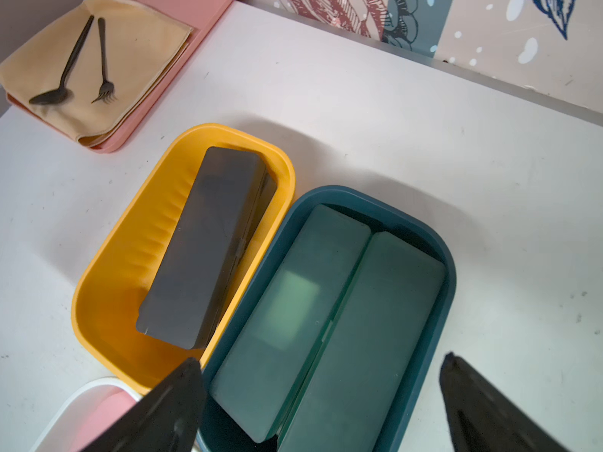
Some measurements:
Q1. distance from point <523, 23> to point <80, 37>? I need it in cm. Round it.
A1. around 69 centimeters

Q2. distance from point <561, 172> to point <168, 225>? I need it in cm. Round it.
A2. around 48 centimeters

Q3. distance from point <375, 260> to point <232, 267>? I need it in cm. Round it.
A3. around 14 centimeters

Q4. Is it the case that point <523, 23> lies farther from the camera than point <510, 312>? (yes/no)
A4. yes

